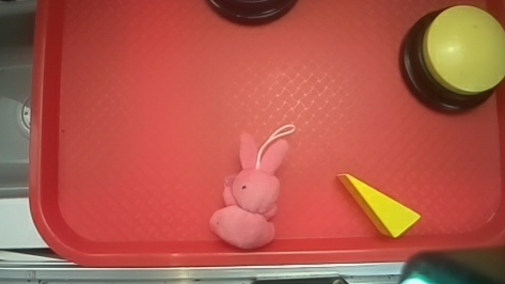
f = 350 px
[request] To get to the yellow button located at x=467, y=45, must the pink plush bunny move right or left in the picture?
[reply] right
[request] Is the measured width of the yellow button below 10 cm?
[reply] yes
[request] can you tell me if the pink plush bunny is down or up from the yellow button in the picture?
[reply] down
